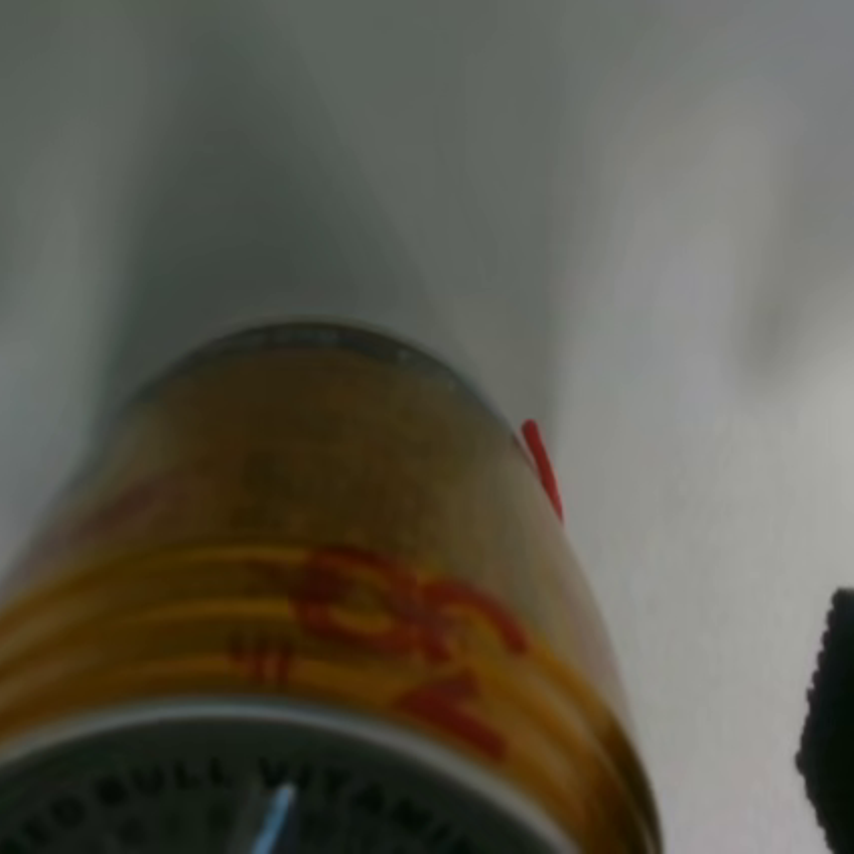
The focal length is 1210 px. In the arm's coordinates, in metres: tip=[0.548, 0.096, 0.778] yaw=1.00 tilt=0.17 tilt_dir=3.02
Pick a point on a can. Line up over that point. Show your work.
Can: pixel (309, 575)
Going straight down, the gripper lands at: (342, 525)
Offset right in the picture ≈ 0.000 m
Offset up in the picture ≈ 0.026 m, ignoring height (the point only appears below the landing spot because of the viewpoint)
Picture right, in the arm's axes = (cos(yaw), sin(yaw)) = (cos(1.00), sin(1.00)) = (0.540, 0.841)
Picture up, in the arm's axes = (-sin(yaw), cos(yaw)) = (-0.841, 0.540)
Move = offset right × picture right + offset up × picture up = 0.000 × (0.540, 0.841) + 0.026 × (-0.841, 0.540) = (-0.022, 0.014) m
Target = tip + move = (0.548, 0.096) + (-0.022, 0.014) = (0.526, 0.110) m
Distance to move = √((-0.022)² + 0.014²) = 0.026 m
Lined up already (within 0.02 m)? 0.026 ≥ 0.02, so no
